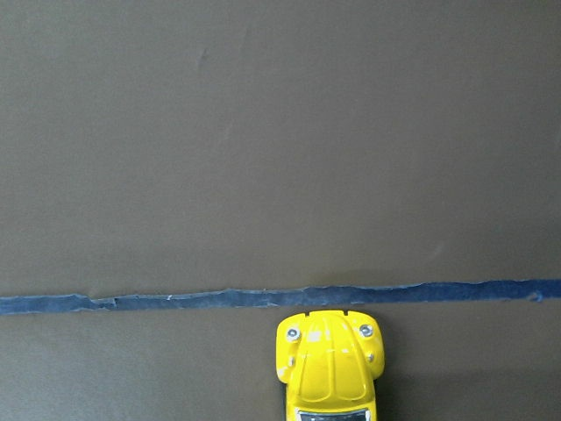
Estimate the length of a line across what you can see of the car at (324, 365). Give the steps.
True span ~ 4.7 cm
Opposite edges: (276, 365), (384, 365)
Span in the image = 384 - 276 = 108 px
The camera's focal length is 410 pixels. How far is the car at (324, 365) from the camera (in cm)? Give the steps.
Distance = focal length * true span / span in the image = 410 * 4.7 / 108 = 17.8 cm
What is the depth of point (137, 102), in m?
0.172
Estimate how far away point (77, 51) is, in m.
0.168
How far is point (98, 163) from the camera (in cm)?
17.8
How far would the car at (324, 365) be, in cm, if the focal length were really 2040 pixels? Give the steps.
Distance = focal length * true span / span in the image = 2040 * 4.7 / 108 = 88.8 cm
